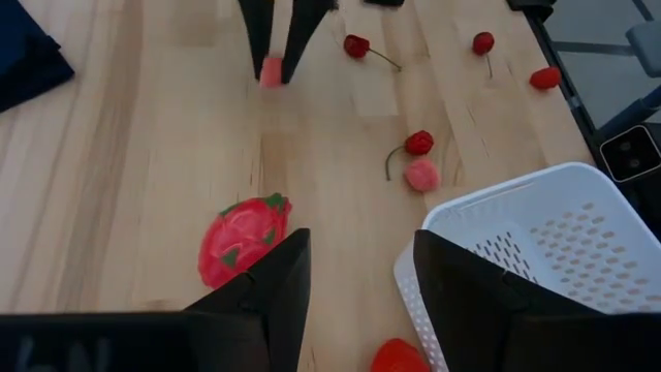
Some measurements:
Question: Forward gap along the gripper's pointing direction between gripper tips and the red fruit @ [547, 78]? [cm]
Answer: 29.3

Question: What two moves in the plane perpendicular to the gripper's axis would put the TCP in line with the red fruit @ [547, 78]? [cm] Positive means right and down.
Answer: (22.8, -4.6)

